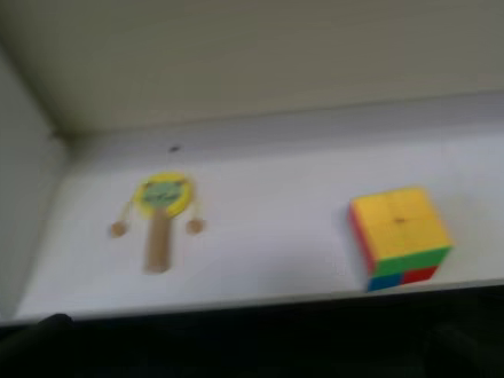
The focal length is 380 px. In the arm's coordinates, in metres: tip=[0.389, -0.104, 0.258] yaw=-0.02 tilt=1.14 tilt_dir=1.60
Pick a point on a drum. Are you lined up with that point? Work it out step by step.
Drum: pixel (162, 215)
Spot straight below the gripper: below the image
Offset right in the image ≈ -0.101 m
Offset up in the image ≈ 0.150 m
Image right, in the arm's axes = (cos(yaw), sin(yaw)) = (cos(-0.02), sin(-0.02)) = (1.000, -0.020)
Image up, in the arm's axes = (-sin(yaw), cos(yaw)) = (0.020, 1.000)
Move = offset right · image right + offset up · image up = -0.101 · (1.000, -0.020) + 0.150 · (0.020, 1.000) = (-0.098, 0.152) m
Target = tip + move = (0.389, -0.104) + (-0.098, 0.152) = (0.291, 0.048) m
Length of the move = √((-0.098)² + 0.152²) = 0.181 m
Lined up (within 0.02 m)? 0.181 ≥ 0.02, so no
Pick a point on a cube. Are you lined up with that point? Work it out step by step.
Cube: pixel (399, 238)
Spot straight below the gripper: below the image
Offset right in the image ≈ 0.077 m
Offset up in the image ≈ 0.096 m
Image right, in the arm's axes = (cos(yaw), sin(yaw)) = (cos(-0.02), sin(-0.02)) = (1.000, -0.020)
Image up, in the arm's axes = (-sin(yaw), cos(yaw)) = (0.020, 1.000)
Move = offset right · image right + offset up · image up = 0.077 · (1.000, -0.020) + 0.096 · (0.020, 1.000) = (0.079, 0.094) m
Target = tip + move = (0.389, -0.104) + (0.079, 0.094) = (0.468, -0.010) m
Length of the move = √(0.079² + 0.094²) = 0.123 m
Lined up (within 0.02 m)? 0.123 ≥ 0.02, so no
